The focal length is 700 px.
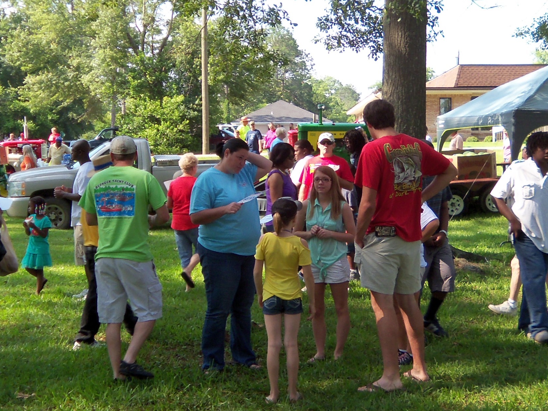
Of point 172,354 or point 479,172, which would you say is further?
point 479,172

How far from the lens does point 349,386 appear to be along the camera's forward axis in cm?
495

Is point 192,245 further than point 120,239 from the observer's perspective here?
Yes

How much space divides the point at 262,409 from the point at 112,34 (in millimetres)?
36598

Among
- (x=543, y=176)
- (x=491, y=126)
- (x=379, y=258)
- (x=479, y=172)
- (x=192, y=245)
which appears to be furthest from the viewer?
(x=479, y=172)

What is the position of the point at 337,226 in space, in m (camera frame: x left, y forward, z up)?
(-0.48, 5.30, -0.16)

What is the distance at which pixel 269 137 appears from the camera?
22.8 m

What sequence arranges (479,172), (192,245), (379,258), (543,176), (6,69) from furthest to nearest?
(6,69), (479,172), (192,245), (543,176), (379,258)

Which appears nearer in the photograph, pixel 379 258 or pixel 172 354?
pixel 379 258

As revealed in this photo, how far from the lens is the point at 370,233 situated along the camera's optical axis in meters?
4.62

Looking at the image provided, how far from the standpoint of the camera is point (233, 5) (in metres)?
11.4

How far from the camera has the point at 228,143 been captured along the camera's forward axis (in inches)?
198

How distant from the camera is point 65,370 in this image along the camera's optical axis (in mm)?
5434

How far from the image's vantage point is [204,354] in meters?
5.29

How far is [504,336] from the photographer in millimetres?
6027

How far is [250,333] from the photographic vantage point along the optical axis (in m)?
5.51

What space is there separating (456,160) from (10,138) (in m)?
26.3

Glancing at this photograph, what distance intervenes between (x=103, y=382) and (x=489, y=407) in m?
2.65

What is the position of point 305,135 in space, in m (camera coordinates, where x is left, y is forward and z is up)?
(-0.66, 14.57, 1.46)

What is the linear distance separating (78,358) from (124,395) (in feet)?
3.45

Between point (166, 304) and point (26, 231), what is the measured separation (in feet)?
5.54

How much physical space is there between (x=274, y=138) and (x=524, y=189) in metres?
15.3

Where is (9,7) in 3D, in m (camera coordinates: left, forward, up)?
(23.92, 65.37, 17.99)
